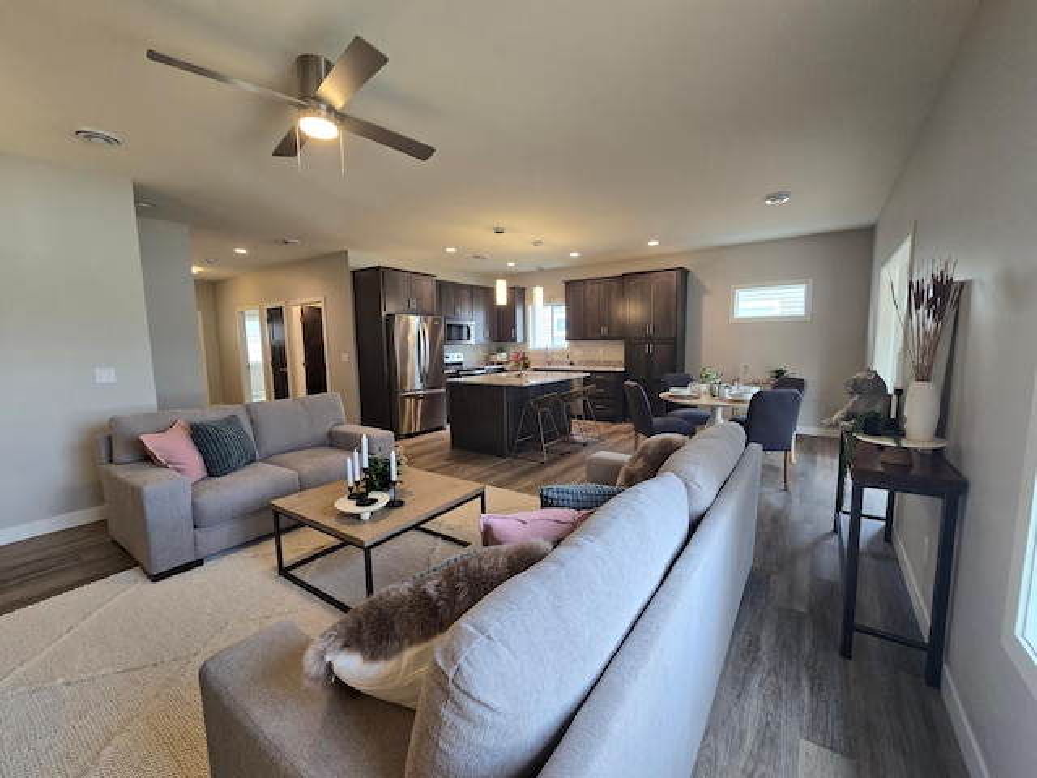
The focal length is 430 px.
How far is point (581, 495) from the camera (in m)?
1.620
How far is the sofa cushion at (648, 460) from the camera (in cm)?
199.7
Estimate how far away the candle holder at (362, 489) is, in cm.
232.6
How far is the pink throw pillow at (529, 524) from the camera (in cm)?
137.5
